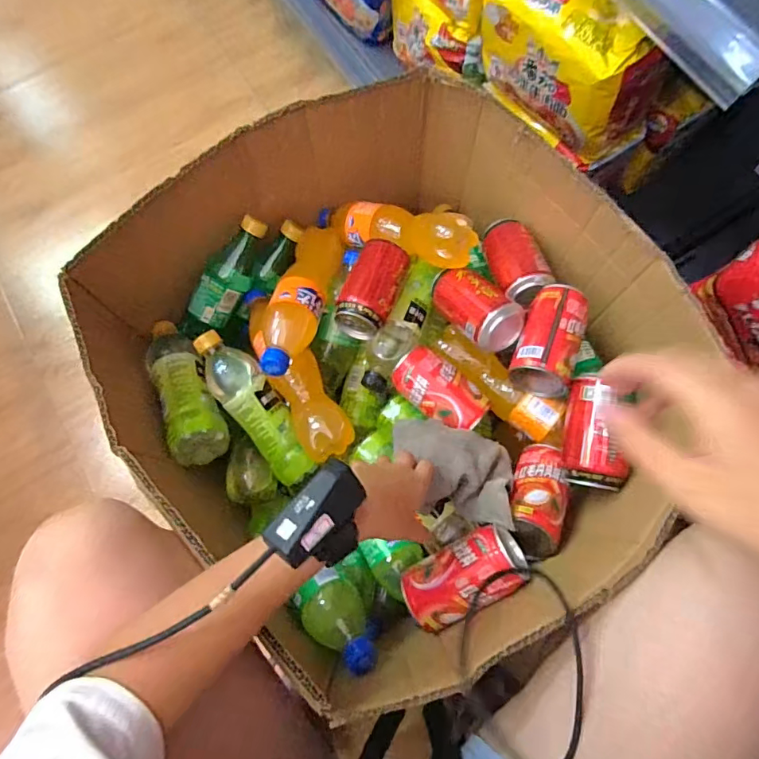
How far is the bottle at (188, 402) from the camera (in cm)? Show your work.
Opposite edges: (167, 320), (205, 464)
Actual span ~ 17.6 cm
Span in the image = sqrt((205 - 167)**2 + (464 - 320)**2) = 149 px
Focal length ~ 490 px
Distance from the camera = focal length * actual span / span in the image = 490 * 17.6 / 149 = 57.9 cm
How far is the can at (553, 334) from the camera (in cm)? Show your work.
Opposite edges: (567, 285), (534, 395)
Actual span ~ 12.8 cm
Span in the image = sqrt((567 - 534)**2 + (395 - 285)**2) = 115 px
Distance from the camera = focal length * actual span / span in the image = 490 * 12.8 / 115 = 54.5 cm
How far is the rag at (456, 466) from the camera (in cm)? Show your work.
Opposite edges: (394, 425), (514, 528)
Actual span ~ 17.0 cm
Span in the image = sqrt((514 - 394)**2 + (528 - 425)**2) = 158 px
Distance from the camera = focal length * actual span / span in the image = 490 * 17.0 / 158 = 52.7 cm
